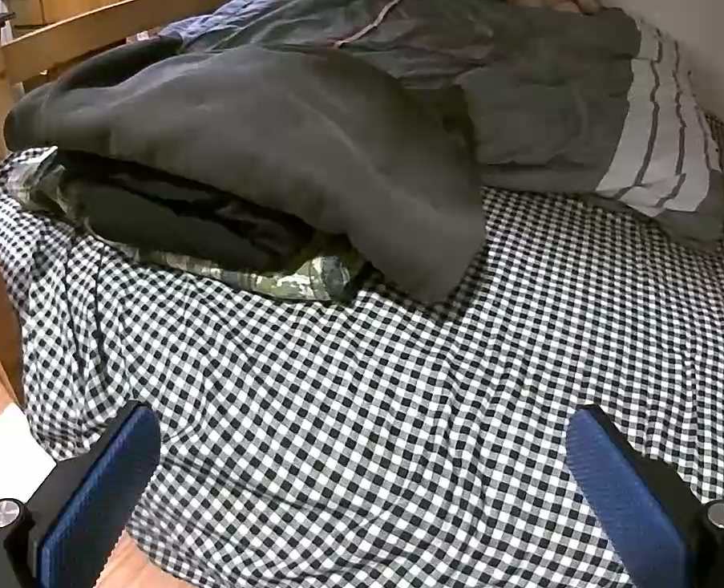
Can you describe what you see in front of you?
I'm looking at a bed with a black and white patterned sheet. A dark grey piece of fabric lies over some camouflage-patterned material on it, and more grey bedding with pale stripes is bunched up behind. The two fingers of my gripper show at the bottom of the view.
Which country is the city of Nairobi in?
Nairobi is in Kenya.
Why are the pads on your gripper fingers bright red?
They're blue, not red.
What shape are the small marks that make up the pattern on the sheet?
Small squares.
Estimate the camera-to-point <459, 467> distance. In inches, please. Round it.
Approximately 20 inches
